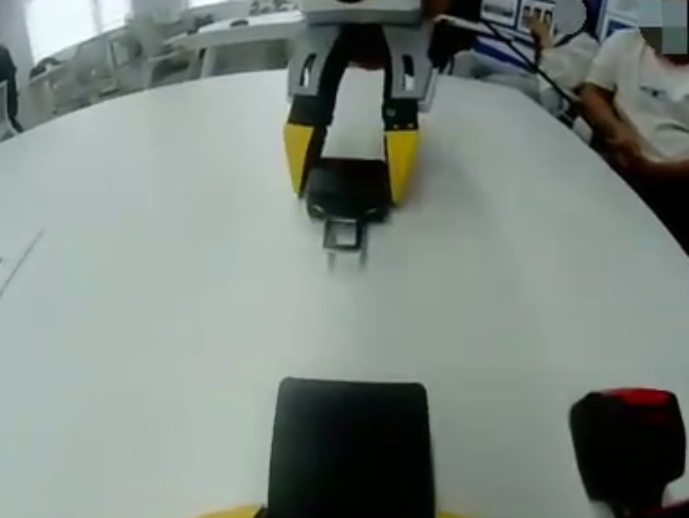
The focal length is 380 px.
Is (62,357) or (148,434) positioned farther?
(62,357)

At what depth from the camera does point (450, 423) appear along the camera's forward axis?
0.137 m

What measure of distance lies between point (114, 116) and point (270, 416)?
550 millimetres

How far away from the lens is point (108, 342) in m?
0.164

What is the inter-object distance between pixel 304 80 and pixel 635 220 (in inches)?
12.04

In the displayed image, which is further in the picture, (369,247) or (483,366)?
(369,247)

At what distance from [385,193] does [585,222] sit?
165mm

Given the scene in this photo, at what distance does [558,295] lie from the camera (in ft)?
0.641

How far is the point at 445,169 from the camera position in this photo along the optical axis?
0.987ft

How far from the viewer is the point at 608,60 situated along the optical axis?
2.672 ft

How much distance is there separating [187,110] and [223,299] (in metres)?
0.363

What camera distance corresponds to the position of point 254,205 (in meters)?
0.252

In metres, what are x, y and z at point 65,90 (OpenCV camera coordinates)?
(-2.747, -1.893, 2.830)

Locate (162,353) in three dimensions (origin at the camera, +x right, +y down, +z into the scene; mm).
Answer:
(-86, 41, 160)

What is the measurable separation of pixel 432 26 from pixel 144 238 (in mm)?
247

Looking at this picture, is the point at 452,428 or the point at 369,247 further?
the point at 369,247

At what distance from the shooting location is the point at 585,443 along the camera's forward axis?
0.384ft

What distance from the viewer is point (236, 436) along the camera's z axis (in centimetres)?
13.1

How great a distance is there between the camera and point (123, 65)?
2840 millimetres

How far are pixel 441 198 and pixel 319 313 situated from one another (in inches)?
5.37

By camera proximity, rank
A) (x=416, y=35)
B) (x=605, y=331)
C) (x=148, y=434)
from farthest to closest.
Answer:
(x=416, y=35), (x=605, y=331), (x=148, y=434)

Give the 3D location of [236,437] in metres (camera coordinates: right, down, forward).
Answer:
(-0.042, 0.068, 0.131)

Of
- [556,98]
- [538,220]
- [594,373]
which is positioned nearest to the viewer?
[594,373]
